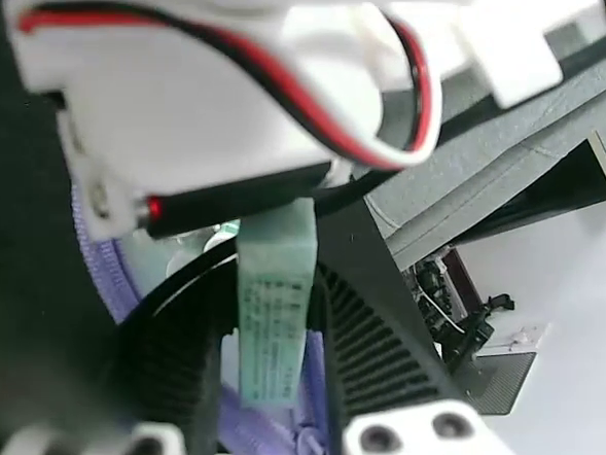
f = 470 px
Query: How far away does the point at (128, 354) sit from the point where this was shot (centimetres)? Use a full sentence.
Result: In this image, the depth of the point at (128, 354) is roughly 9.5 cm.
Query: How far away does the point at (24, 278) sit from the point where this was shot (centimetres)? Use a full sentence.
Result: In this image, the depth of the point at (24, 278) is roughly 23.6 cm.
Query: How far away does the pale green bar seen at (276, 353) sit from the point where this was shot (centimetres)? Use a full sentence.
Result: In this image, the depth of the pale green bar seen at (276, 353) is roughly 12.9 cm.
